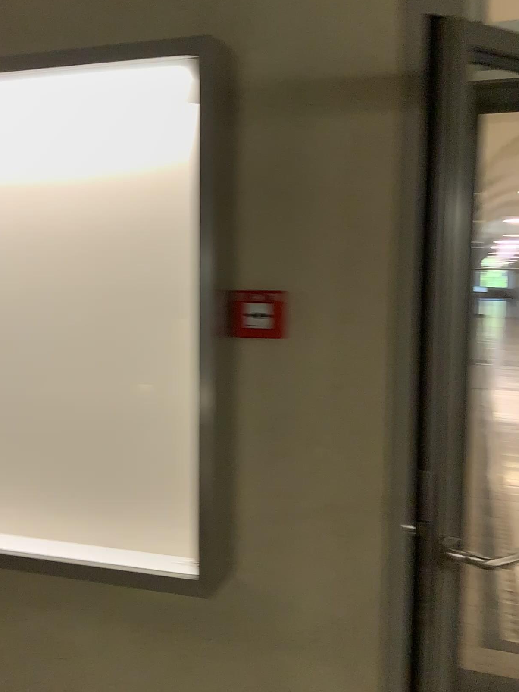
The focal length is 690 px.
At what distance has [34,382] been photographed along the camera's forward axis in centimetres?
217

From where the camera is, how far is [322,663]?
6.48 ft

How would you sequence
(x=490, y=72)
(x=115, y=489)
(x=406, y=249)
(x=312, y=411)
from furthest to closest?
(x=115, y=489) → (x=312, y=411) → (x=406, y=249) → (x=490, y=72)

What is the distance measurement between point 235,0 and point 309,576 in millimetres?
1621

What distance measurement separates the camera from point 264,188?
1.90 metres

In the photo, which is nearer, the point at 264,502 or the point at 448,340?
the point at 448,340

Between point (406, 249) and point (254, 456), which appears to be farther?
point (254, 456)

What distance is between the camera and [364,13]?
1779mm

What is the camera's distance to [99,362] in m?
2.09

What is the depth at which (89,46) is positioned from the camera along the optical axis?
6.67 ft

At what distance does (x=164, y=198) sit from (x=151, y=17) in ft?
1.74

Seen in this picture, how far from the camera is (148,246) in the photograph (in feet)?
6.58

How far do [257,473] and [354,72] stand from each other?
1.13m

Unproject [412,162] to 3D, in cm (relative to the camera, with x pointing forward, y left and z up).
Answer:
(176, -40, 47)

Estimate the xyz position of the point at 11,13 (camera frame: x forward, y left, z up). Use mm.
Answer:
(2122, 769, 1033)

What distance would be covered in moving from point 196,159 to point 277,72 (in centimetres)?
32

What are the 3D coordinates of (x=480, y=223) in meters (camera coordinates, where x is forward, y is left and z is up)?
(2.00, -0.65, 0.36)

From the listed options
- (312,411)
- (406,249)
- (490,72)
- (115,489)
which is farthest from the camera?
(115,489)

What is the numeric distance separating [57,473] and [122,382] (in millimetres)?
378

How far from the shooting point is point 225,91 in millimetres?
1820

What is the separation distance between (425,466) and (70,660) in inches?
55.9

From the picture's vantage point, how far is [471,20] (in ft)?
5.44

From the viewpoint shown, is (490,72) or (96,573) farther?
(96,573)
